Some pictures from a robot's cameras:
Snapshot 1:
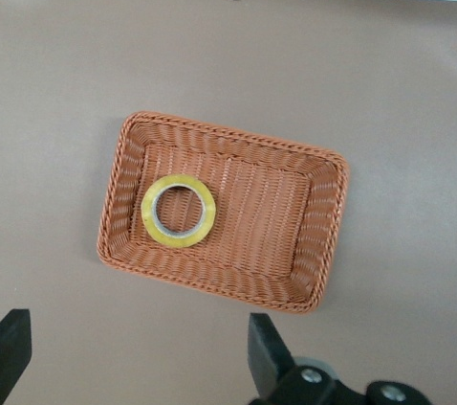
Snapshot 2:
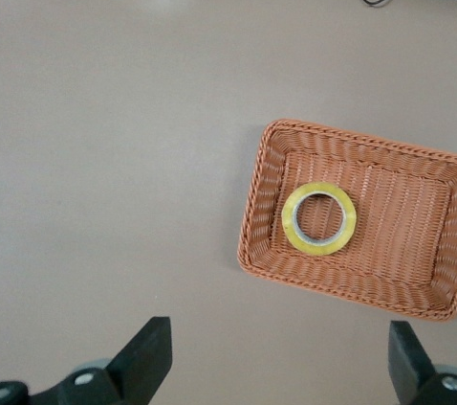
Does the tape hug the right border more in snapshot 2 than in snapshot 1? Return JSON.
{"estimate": "yes"}
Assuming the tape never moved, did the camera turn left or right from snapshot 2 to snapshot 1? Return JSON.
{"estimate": "right"}
